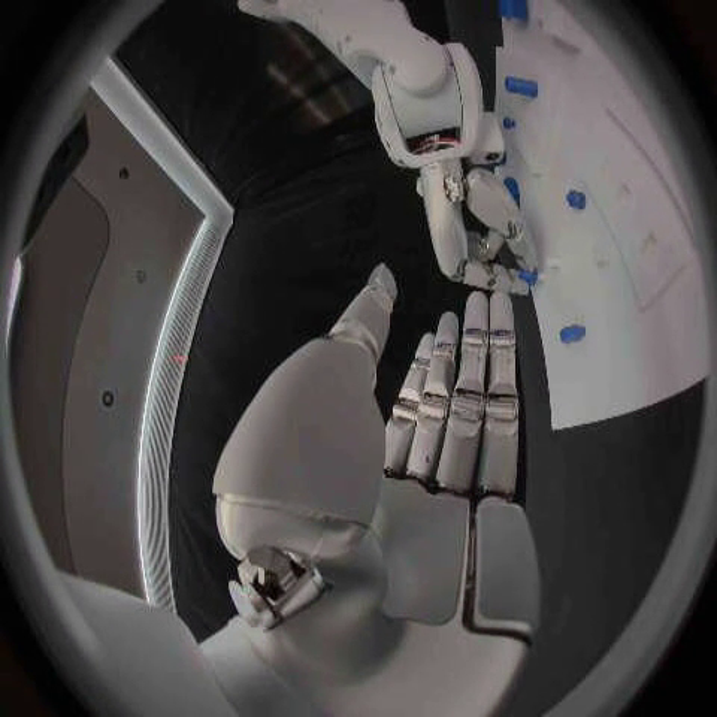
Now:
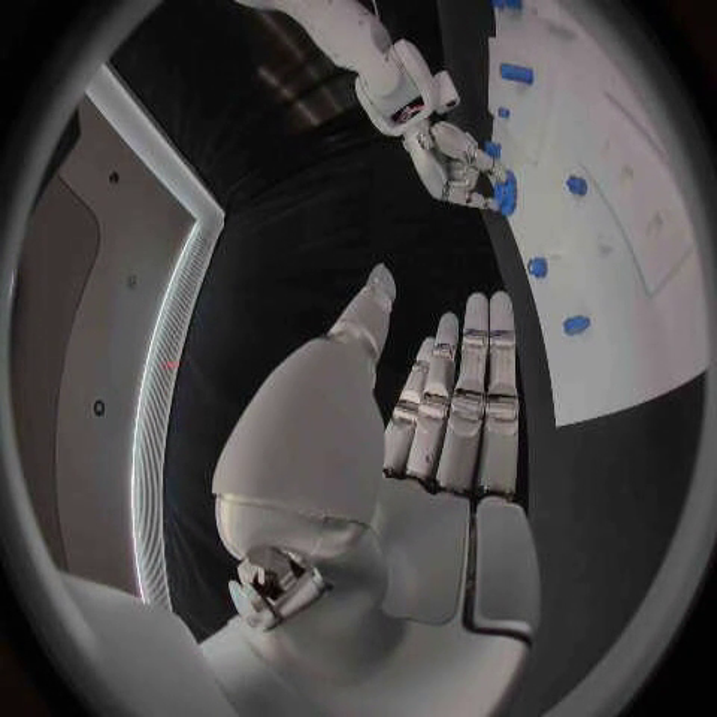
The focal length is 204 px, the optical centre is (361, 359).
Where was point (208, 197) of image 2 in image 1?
[217, 195]
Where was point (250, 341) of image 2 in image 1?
[258, 338]
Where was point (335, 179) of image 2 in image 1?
[343, 180]
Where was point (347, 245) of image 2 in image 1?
[354, 246]
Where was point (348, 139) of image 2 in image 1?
[357, 140]
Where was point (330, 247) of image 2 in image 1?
[338, 247]
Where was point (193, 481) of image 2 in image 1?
[199, 474]
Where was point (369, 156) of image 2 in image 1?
[377, 157]
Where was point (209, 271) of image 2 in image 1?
[218, 267]
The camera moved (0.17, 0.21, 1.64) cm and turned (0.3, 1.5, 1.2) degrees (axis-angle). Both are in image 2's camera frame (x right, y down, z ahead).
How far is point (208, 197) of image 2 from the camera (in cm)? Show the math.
In image 1: (217, 195)
Lens distortion: too large to triangulate
Depth ≈ 120.0 cm
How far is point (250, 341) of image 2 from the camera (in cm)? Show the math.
In image 1: (258, 338)
Lens distortion: too large to triangulate
Depth ≈ 85.3 cm
